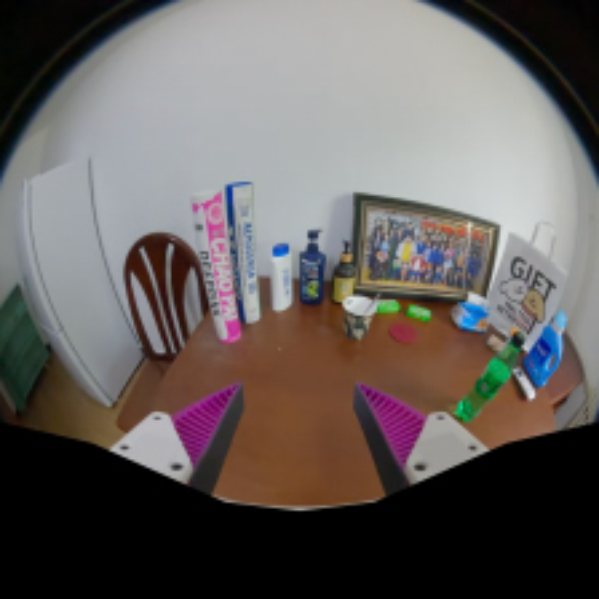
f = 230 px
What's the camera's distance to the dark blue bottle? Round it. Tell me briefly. 69 centimetres, roughly.
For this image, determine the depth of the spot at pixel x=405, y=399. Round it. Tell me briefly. Maybe 46 centimetres.
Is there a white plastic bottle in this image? yes
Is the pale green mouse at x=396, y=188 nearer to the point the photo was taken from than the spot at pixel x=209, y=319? I can't see the pale green mouse here.
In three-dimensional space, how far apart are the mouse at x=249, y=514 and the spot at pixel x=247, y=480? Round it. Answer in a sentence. I'd need a view that shows the mouse, and this one doesn't.
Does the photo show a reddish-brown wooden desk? yes
